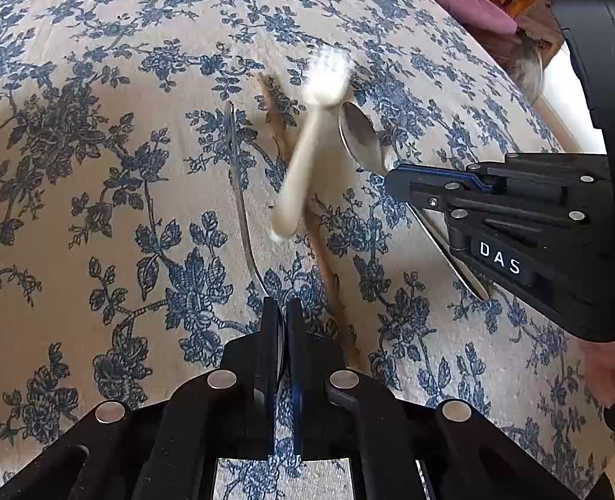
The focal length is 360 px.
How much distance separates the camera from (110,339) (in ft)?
0.42

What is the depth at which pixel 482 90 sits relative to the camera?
1.012ft

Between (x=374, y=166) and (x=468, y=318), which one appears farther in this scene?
(x=374, y=166)

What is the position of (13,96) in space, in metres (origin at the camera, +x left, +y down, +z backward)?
(0.190, -0.096, -0.158)

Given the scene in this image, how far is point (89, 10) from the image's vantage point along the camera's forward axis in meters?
0.21

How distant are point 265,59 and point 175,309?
186mm

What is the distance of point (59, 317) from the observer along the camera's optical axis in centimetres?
12.5

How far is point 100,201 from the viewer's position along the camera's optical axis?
0.500ft

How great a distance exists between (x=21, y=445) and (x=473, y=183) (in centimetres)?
24.1

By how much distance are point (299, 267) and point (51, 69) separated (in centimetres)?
21.2

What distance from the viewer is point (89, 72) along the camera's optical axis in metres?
0.18

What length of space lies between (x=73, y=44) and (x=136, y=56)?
0.06 m

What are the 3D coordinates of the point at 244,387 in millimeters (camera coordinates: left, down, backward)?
(15, 34, -83)

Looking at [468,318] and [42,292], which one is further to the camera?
[468,318]

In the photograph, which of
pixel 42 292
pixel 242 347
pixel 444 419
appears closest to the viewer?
pixel 444 419

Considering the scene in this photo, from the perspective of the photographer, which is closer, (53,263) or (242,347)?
(242,347)

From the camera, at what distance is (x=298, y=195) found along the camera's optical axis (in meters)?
0.18

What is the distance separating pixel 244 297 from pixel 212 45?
18.5 cm

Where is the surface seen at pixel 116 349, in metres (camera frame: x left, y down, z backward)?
(0.077, 0.042, -0.129)

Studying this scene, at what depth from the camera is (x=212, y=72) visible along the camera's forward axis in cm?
21.0

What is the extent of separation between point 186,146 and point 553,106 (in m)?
1.84

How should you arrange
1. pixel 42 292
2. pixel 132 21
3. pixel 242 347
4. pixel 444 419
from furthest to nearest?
pixel 132 21
pixel 42 292
pixel 242 347
pixel 444 419

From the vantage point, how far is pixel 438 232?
201 millimetres
